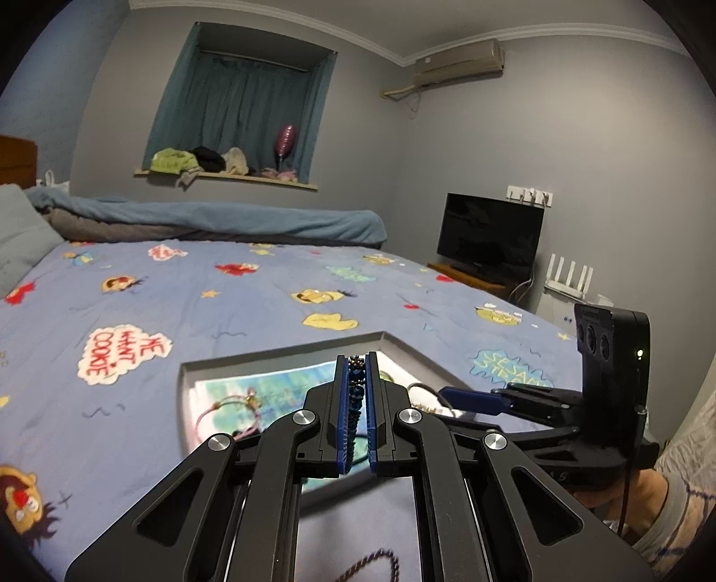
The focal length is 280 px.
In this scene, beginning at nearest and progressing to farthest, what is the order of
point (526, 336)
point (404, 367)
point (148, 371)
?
point (148, 371) → point (404, 367) → point (526, 336)

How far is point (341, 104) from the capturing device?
212.1cm

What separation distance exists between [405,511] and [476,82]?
255.2 centimetres

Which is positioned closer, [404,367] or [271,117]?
[404,367]

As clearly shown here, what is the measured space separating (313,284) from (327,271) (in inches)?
5.59

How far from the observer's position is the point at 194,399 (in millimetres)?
247

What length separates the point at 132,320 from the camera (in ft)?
1.145

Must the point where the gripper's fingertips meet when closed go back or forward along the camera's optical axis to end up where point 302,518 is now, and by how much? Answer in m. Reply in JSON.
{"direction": "forward", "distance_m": 0.021}

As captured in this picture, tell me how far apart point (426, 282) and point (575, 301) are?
87.8cm

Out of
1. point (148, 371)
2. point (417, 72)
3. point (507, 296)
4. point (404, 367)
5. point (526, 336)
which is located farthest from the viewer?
point (417, 72)

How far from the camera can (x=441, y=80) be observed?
1.813 m

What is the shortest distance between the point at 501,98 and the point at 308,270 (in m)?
1.936

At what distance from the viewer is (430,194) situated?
6.894 ft

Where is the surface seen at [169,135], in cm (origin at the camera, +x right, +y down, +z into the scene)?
(-156.5, -132.5, 158.5)

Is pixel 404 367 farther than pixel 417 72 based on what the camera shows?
No

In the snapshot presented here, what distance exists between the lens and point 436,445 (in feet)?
0.215

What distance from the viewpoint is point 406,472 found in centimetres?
6.6

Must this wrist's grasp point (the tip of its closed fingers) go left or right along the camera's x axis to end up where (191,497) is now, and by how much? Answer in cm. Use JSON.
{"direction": "left", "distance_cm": 4.3}

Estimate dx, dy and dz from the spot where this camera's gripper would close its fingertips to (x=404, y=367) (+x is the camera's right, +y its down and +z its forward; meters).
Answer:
(0.065, 0.066, 0.249)

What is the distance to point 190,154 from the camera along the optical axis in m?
1.661

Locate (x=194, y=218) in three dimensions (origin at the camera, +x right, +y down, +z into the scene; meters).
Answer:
(-0.664, -0.315, 0.941)

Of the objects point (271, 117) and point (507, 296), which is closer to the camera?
point (507, 296)

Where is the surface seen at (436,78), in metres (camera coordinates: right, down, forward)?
(0.697, -1.944, 1.816)

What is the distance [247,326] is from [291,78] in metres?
3.082

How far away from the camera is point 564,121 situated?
3.573ft

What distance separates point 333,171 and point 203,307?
221.5 centimetres

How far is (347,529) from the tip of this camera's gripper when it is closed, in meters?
0.138
